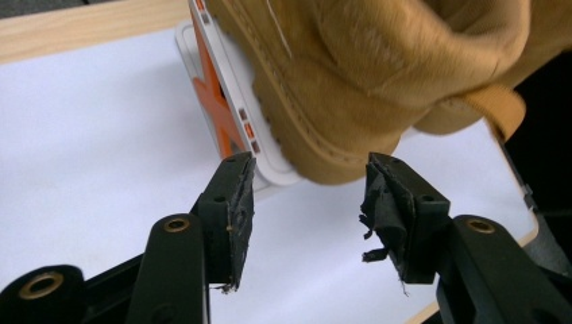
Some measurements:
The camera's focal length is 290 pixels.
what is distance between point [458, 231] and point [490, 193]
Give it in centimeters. Approx. 52.6 cm
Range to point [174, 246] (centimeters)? Approx. 6.4 cm
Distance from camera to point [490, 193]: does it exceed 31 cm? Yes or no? Yes
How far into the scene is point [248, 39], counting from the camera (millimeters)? Approx. 196 mm
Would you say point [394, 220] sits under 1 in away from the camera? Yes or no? No
